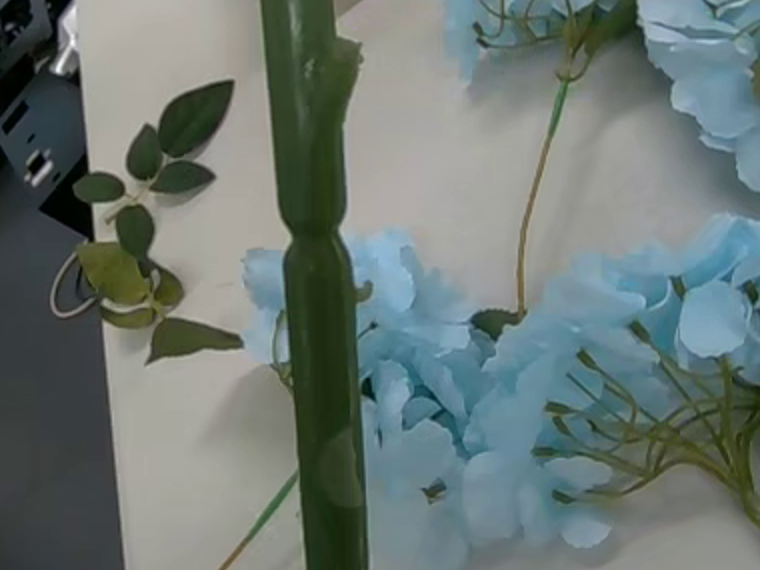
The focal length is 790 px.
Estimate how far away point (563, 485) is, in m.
0.32
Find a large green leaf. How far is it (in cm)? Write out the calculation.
Location: (185, 123)
Edge pixels: (162, 148), (230, 80)
Size in the image = sqrt((230 - 162)^2 + (148 - 80)^2) = 96 px
Actual size: about 7.4 cm
Distance = focal length * actual size / size in the image = 790 * 7.4 / 96 = 60.9 cm
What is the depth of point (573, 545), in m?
0.32
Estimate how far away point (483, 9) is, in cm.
42.9
